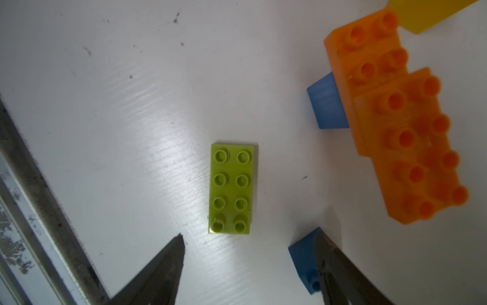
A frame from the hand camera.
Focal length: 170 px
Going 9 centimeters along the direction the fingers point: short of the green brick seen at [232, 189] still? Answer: no
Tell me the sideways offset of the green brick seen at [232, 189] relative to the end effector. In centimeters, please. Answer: Around 1.1 centimeters to the left.
